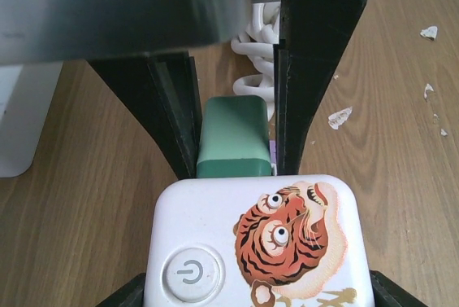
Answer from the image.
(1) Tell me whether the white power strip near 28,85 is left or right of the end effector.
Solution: It's left for the white power strip near 28,85.
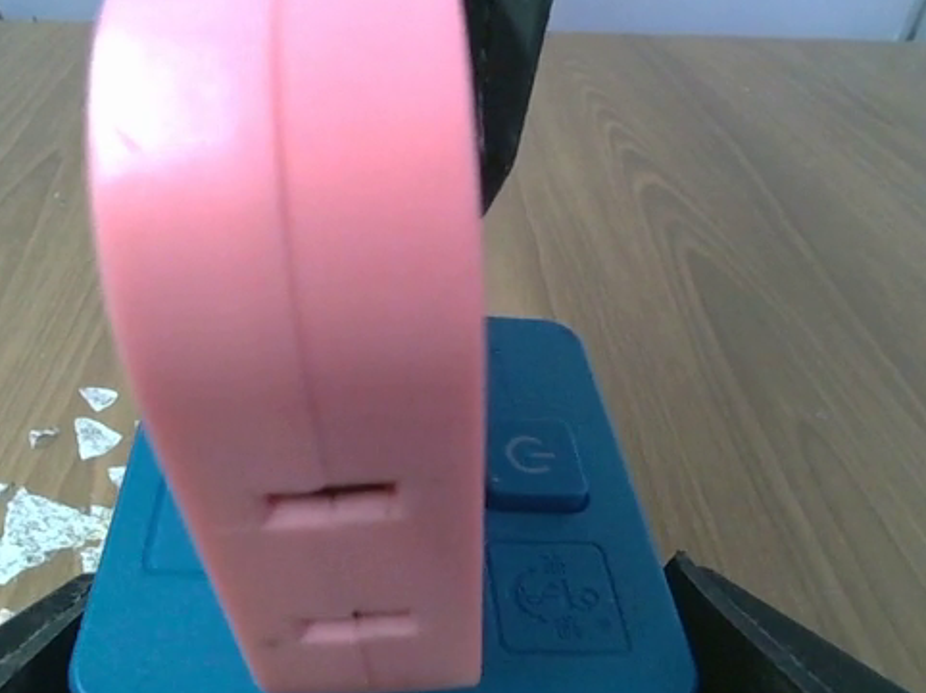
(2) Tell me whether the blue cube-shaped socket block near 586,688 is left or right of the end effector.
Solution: It's right for the blue cube-shaped socket block near 586,688.
